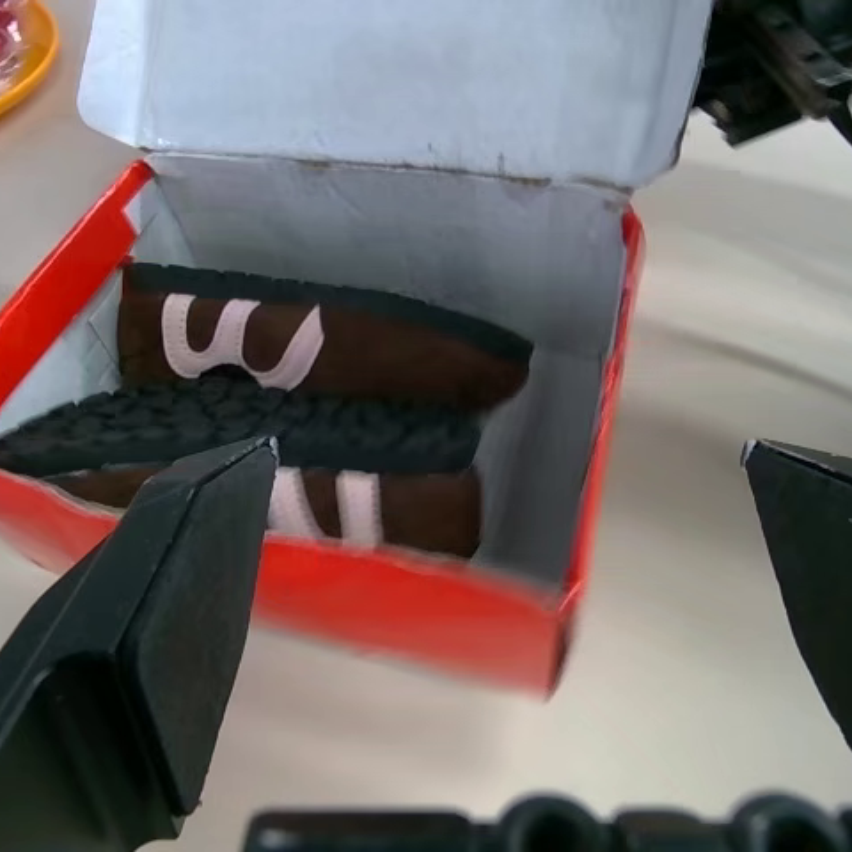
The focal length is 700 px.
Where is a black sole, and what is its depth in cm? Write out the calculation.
Position in the image: (155, 425)
Opposite edges: (18, 427), (476, 423)
Size in the image = √((476 − 18)² + (427 − 423)²) = 458 px
Actual size ≈ 14.4 cm
Depth = focal length × actual size / size in the image = 700 × 14.4 / 458 = 22.0 cm
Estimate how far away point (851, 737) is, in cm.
7.6
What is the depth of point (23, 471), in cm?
20.1
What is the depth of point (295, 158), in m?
0.25
